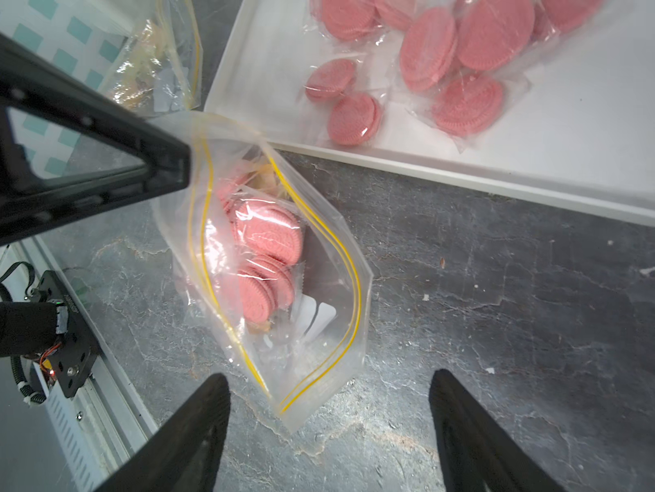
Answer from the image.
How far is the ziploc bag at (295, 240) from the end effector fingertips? 9.9 centimeters
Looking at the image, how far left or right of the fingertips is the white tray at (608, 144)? 16.4 centimeters right
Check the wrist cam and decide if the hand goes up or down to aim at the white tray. up
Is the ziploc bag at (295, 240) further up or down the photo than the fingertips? up
